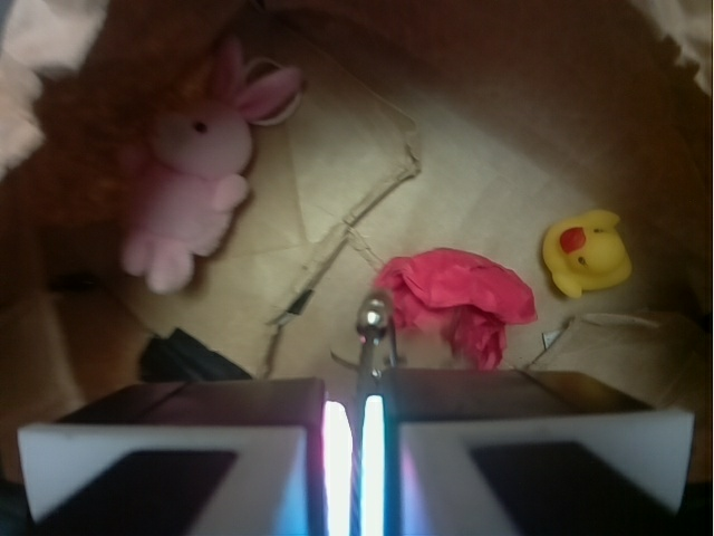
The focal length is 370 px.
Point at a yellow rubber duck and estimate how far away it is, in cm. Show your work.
Pixel: (587, 252)
Opposite edges: (546, 266), (622, 241)
Size in the image = sqrt((622 - 546)**2 + (266 - 241)**2) = 80 px
Real size ~ 2.7 cm
Distance from the camera = focal length * real size / size in the image = 370 * 2.7 / 80 = 12.5 cm
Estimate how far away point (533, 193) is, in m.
0.147
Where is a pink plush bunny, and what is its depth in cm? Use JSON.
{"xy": [199, 169], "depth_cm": 14.0}
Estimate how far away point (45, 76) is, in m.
0.064
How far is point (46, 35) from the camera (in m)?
0.062
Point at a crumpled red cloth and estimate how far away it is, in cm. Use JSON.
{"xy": [461, 296], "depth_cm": 11.7}
